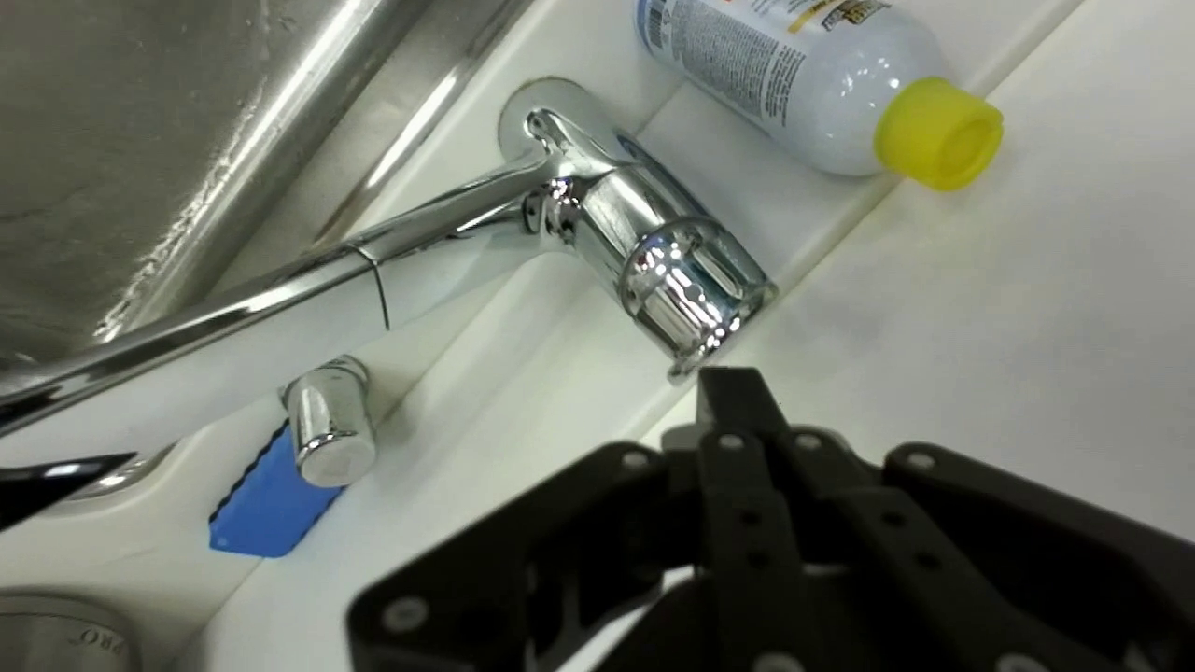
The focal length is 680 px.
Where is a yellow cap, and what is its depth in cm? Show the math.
Pixel: (939, 132)
Edge pixels: (887, 108), (988, 162)
Apparent span = √((988 − 887)² + (162 − 108)²) = 115 px
Actual span ≈ 4.0 cm
Distance from the camera = focal length × actual span ÷ apparent span = 680 × 4.0 ÷ 115 = 23.7 cm
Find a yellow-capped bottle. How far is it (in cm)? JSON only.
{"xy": [823, 66], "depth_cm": 25.1}
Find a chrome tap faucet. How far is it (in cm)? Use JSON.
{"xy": [583, 197], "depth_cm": 29.3}
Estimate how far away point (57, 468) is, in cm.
19.5
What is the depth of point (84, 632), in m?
0.428
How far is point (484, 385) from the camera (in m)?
0.408
